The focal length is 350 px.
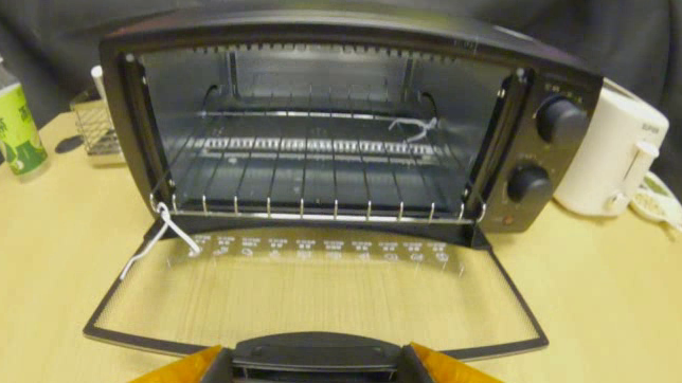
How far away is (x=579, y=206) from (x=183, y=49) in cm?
39.9

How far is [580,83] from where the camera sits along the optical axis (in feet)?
0.585

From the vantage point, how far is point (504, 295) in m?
0.241

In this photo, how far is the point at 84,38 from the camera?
43.1 cm

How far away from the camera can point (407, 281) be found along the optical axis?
9.82 inches

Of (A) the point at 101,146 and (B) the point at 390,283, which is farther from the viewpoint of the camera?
(A) the point at 101,146

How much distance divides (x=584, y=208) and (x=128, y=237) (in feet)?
1.527

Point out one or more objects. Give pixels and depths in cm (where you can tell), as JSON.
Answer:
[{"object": "black toaster oven", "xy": [545, 148], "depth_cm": 21.3}, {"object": "white kettle", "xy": [608, 154], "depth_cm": 27.2}, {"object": "small wire basket", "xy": [96, 126]}, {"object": "green-labelled bottle", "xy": [11, 116]}]

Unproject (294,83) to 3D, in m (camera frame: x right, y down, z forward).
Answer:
(-0.053, -0.151, 0.398)

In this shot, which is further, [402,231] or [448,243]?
[448,243]

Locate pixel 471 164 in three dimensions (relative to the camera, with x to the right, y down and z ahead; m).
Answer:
(0.097, -0.025, 0.246)

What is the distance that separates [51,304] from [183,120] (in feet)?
0.685

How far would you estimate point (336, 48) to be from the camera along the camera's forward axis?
0.172 meters

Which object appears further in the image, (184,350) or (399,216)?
(399,216)

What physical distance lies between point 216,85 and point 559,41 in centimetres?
68.6

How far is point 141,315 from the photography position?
198mm

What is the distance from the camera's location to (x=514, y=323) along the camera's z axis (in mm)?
218

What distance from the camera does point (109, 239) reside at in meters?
0.260
